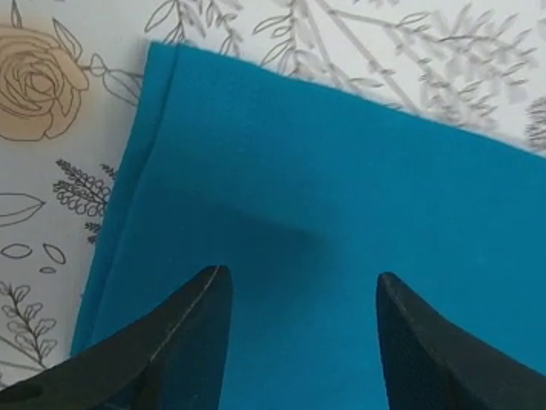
**Range to the spot at pixel <338, 226>? In inches, please. Digits only.**
6.8

**Depth check: which is nearer the camera, the spot at pixel <91, 109> or the spot at pixel <332, 260>?**
spot at pixel <91, 109>

**camera to the spot at pixel <43, 344> distance pls
In inches, please. Digits only.**
6.2

**What is the distance between the spot at pixel <338, 226> and the spot at pixel <91, 109>, measured point to point? In inches, please. Digits only.**
2.9

**how far away is the spot at pixel <206, 132> from the camera in this shot
In inches, please. Digits only.**
6.1

**What's the camera's distance to the spot at pixel <480, 59>? In inches, please. Digits only.**
6.8

**is the camera less than 10 in away from the spot at pixel <404, 132>
True or false?**
True

